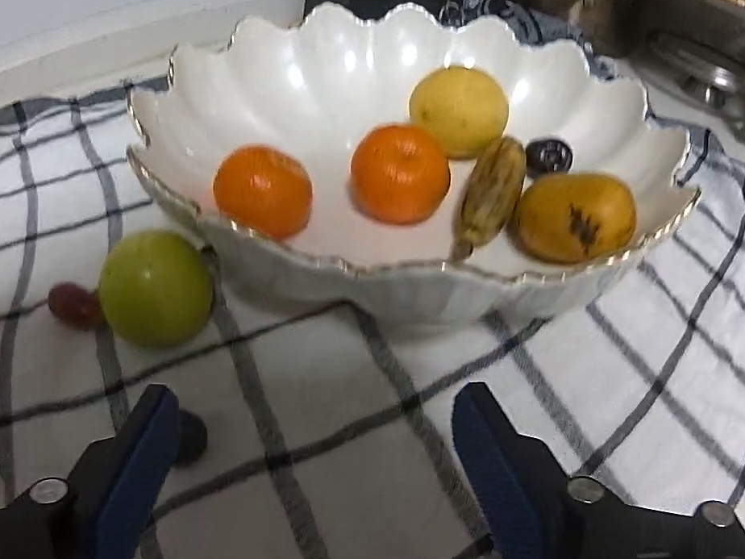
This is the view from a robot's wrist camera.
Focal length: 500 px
width of the fruit at [399, 164] - 4.7cm.
camera proximity the blueberry at [547, 153] vs the fruit at [399, 164] - The fruit.
